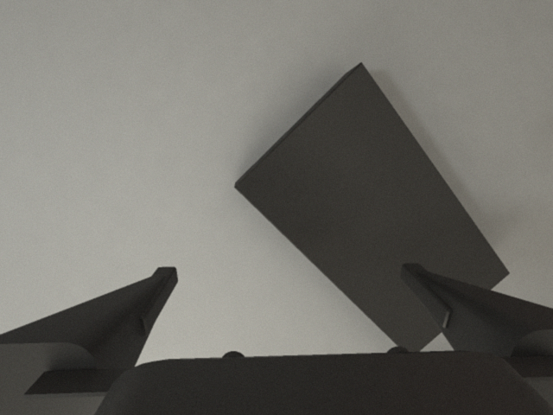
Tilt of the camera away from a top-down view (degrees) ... 16°
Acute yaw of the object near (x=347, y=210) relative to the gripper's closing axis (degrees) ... 46°
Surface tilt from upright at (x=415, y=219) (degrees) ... 90°
